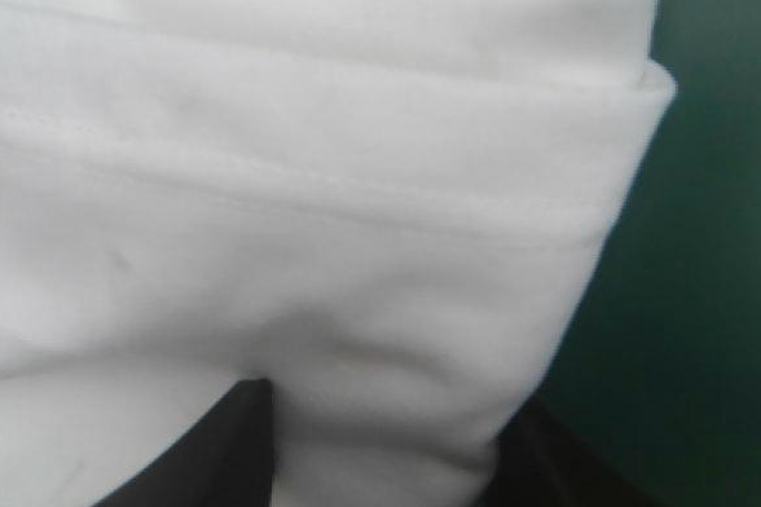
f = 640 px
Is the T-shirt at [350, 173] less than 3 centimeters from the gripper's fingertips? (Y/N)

N

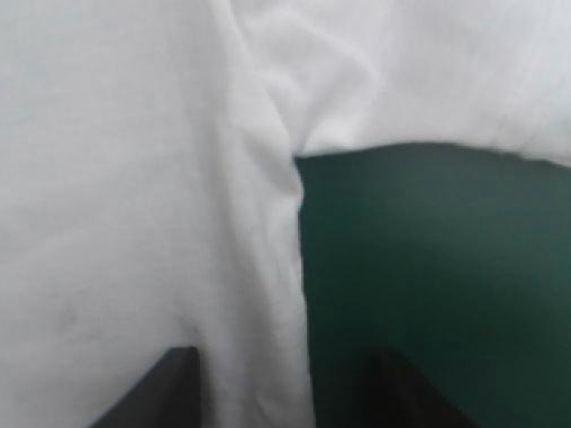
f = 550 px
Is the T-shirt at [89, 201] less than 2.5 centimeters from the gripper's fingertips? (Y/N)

N

